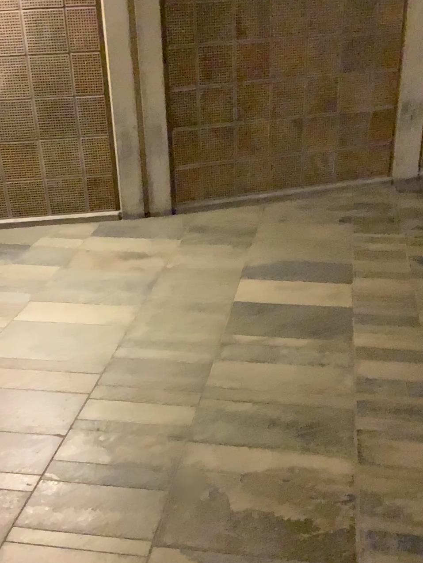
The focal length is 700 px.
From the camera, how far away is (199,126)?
471cm

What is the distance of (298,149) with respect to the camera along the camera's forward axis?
499 centimetres

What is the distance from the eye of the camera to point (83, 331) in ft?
10.9

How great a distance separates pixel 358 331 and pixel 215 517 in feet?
4.47

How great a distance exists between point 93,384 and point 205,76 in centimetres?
247

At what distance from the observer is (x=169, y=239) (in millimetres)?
4418

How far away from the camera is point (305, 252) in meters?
4.16

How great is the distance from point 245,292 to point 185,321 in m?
0.44

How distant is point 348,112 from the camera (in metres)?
4.98

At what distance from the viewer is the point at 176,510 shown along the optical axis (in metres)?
2.20

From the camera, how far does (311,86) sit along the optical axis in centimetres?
482

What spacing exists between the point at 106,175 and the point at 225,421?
2.49 m

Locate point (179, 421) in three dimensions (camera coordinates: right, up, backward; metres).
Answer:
(-0.12, -0.53, -2.65)

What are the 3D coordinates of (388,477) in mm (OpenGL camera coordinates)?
(588, -652, -2317)

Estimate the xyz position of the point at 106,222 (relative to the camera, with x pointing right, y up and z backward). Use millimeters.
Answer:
(-698, 393, -4680)

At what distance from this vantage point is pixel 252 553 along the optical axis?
2025 mm

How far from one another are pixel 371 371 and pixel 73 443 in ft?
4.12
